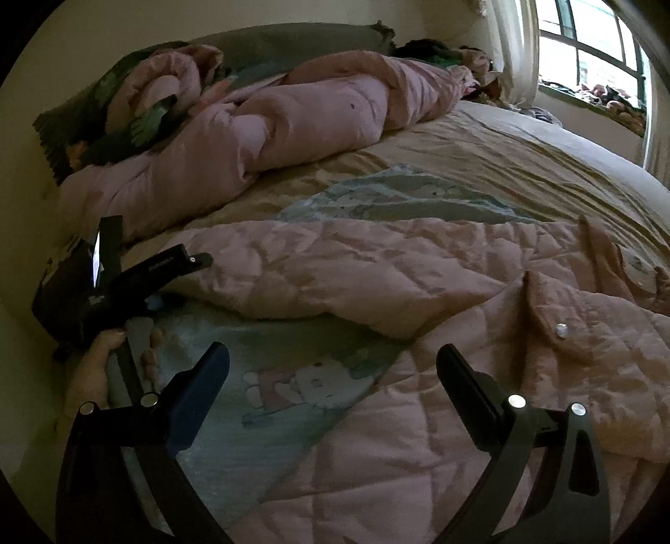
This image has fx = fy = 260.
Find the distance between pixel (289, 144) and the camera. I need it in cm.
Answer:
Roughly 49.8 cm.
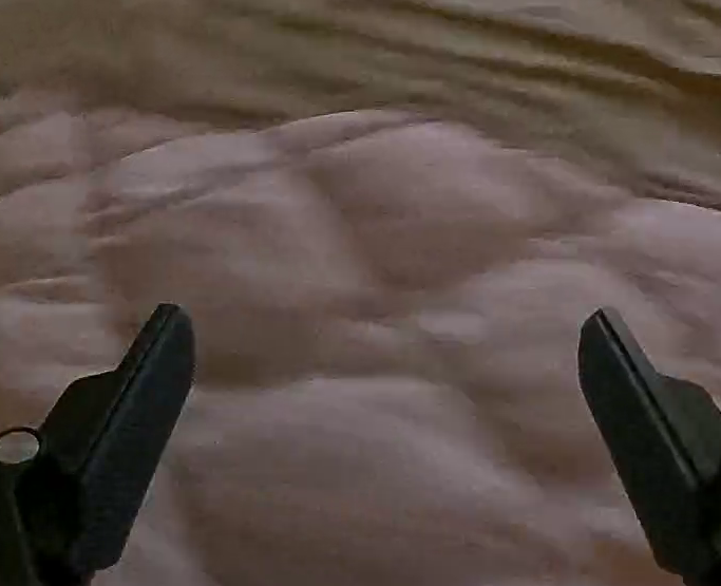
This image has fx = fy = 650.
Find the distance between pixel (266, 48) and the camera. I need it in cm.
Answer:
Roughly 46.3 cm.
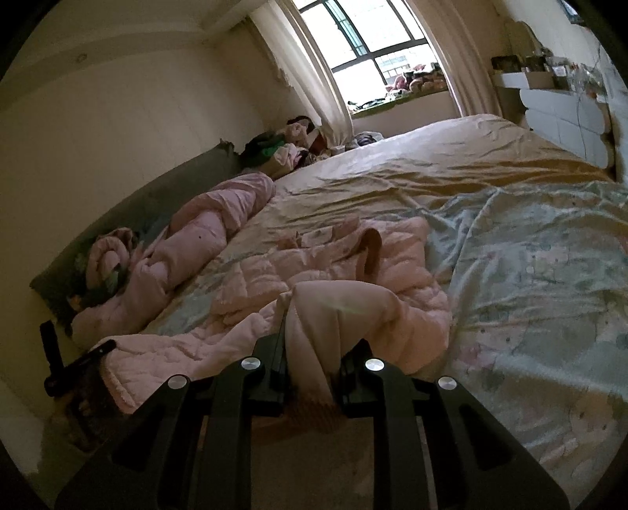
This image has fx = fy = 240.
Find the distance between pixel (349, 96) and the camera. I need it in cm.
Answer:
Roughly 270.2 cm.
